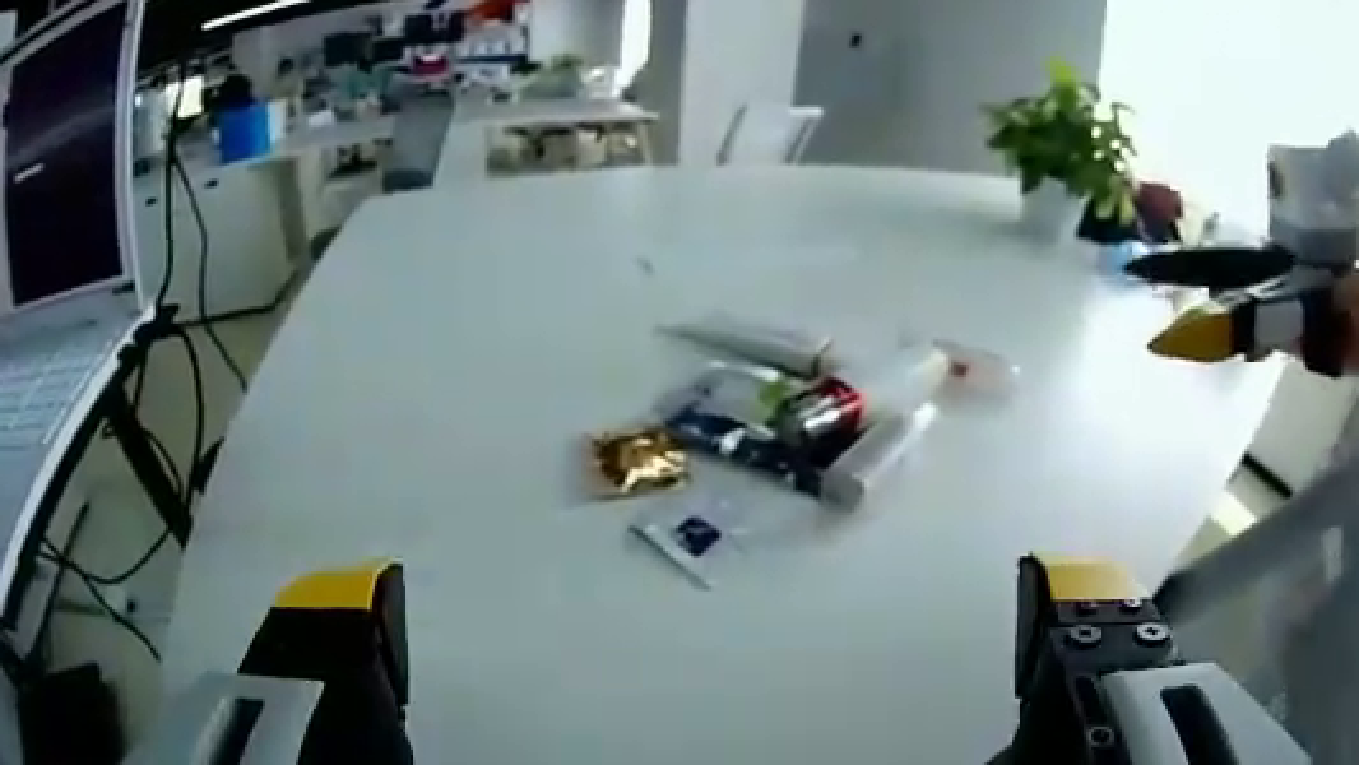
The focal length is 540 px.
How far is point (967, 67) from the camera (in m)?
2.28
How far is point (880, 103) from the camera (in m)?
2.81
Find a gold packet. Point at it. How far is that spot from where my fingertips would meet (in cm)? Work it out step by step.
Where the fingertips would meet: pixel (684, 544), depth: about 12.4 cm
Gold packet: pixel (633, 462), depth: about 34.1 cm
Ahead = object depth - fingertip depth = 34.1 - 12.4 = 21.7 cm
Right of the fingertips: about -3.7 cm
Down from the fingertips: about 3.1 cm
Total distance = sqrt(ahead^2 + right^2 + down^2) = sqrt(21.7^2 + (-3.7)^2 + 3.1^2) = 22.2 cm
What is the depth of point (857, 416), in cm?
35.3
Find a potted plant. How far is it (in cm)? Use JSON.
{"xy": [1064, 141], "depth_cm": 84.5}
